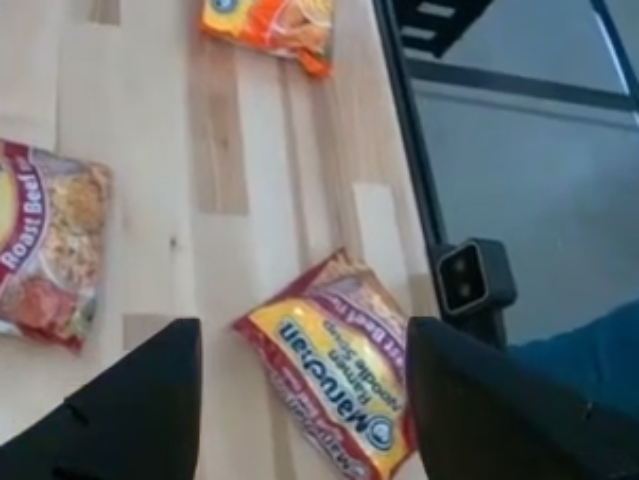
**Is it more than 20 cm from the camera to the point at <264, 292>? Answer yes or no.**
Yes.

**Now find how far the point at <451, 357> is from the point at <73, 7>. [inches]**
The distance is about 19.1 in.

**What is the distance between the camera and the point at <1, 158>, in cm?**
Approximately 38.4 cm.

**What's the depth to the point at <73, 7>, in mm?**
About 492 mm from the camera.

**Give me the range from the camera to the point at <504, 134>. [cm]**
Roughly 193.1 cm.

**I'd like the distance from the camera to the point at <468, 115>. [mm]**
It's roughly 1901 mm from the lens.

